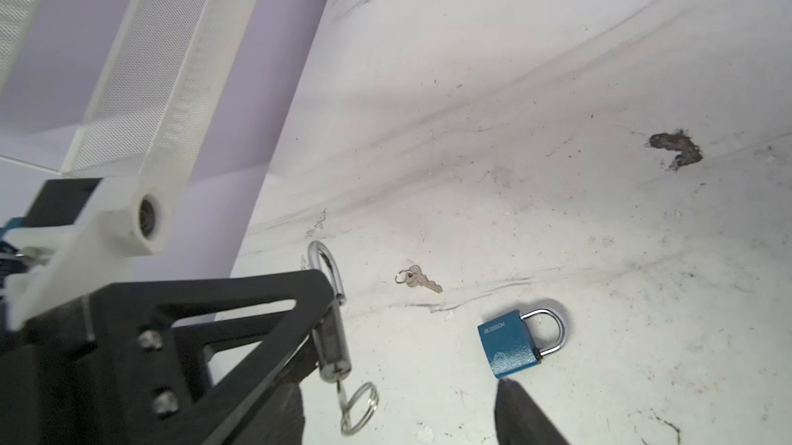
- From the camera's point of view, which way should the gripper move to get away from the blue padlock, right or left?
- left
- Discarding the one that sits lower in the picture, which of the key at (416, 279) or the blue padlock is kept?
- the key
